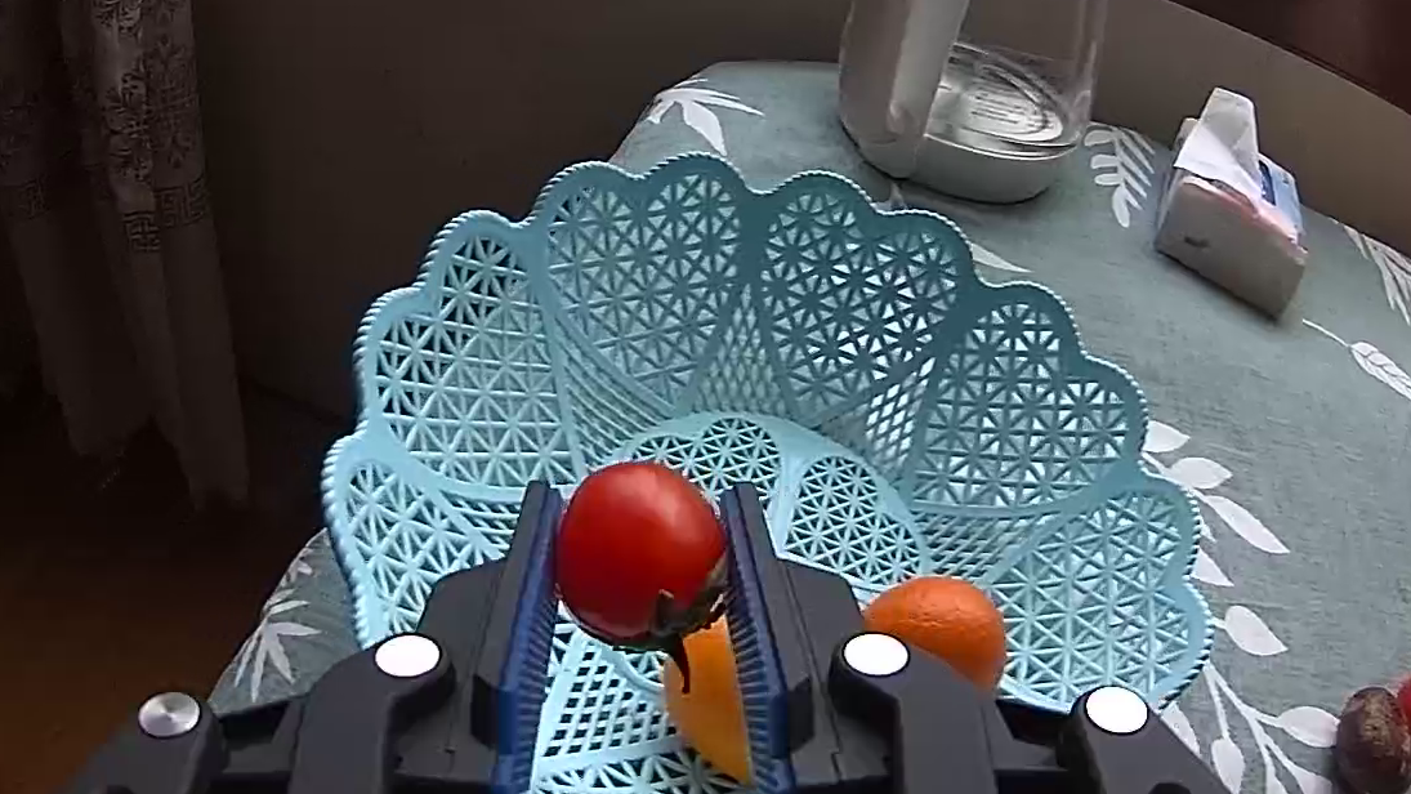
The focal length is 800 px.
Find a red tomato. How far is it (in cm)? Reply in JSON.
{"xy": [639, 538], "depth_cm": 10.3}
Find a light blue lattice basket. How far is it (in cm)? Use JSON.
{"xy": [804, 340], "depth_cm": 25.4}
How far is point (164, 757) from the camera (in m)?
0.06
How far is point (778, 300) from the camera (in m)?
0.25
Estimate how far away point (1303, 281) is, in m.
0.37
